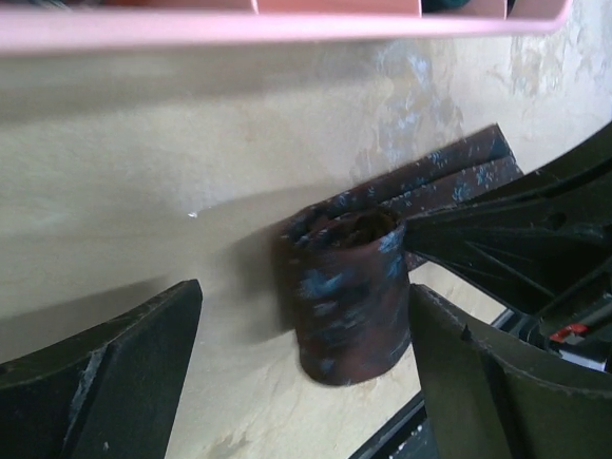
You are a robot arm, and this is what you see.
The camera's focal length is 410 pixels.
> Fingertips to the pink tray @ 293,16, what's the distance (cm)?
My estimate: 9.4 cm.
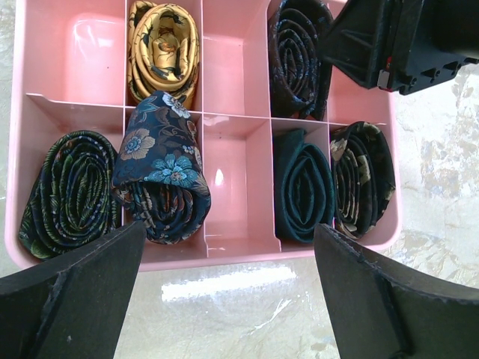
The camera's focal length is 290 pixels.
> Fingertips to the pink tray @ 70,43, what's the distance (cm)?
My estimate: 24.6 cm.
